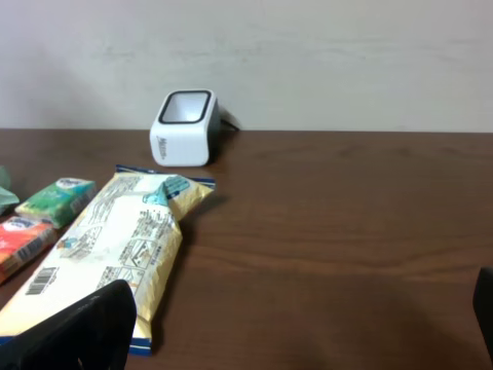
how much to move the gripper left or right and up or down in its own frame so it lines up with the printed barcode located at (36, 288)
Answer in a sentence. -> You'd move 217 millimeters to the left and 122 millimeters down.
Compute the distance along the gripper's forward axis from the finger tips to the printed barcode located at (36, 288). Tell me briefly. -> Around 140 millimeters to go.
